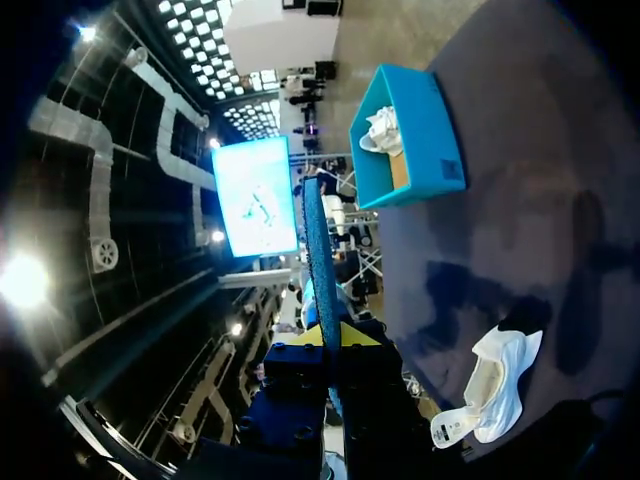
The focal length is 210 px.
Give me the depth of the surface at (x=237, y=310). Answer in m. Format: JSON Answer: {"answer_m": 6.46}
Which sits closer to the camera, the surface at (x=494, y=120) or the surface at (x=247, y=107), in this frame? Format: JSON Answer: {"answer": "surface at (x=494, y=120)"}
how far the surface at (x=226, y=352) from the surface at (x=207, y=160)
Answer in m. Format: JSON Answer: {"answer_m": 6.20}
Depth ordering question: the surface at (x=220, y=280) in front of the surface at (x=248, y=143) relative to the camera? Format: JSON Answer: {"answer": false}
Along the viewing direction, how far away is the surface at (x=226, y=352) in m? Format: JSON Answer: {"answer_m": 5.48}
What is the Euclidean distance between the surface at (x=494, y=120) and the surface at (x=247, y=107) in m? Format: JSON Answer: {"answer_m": 7.76}
How far does the surface at (x=207, y=160) lie from the point of view of this shot in m? Format: JSON Answer: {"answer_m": 5.50}
